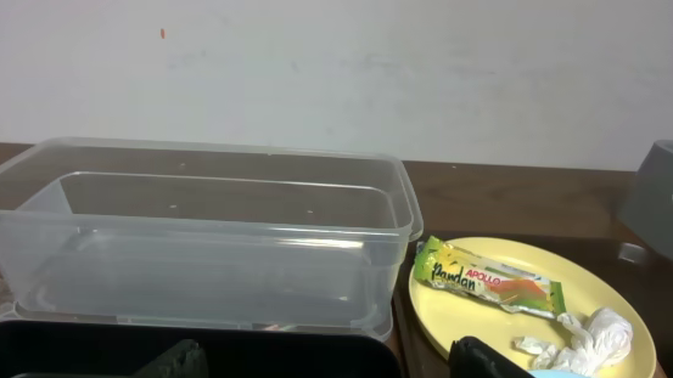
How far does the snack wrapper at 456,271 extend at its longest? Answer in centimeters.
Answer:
13.4 centimeters.
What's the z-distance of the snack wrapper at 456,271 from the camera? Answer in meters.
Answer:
0.359 meters.
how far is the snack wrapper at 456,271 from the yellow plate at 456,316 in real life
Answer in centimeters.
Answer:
4.5 centimeters.
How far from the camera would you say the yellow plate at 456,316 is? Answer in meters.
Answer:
0.333 meters.
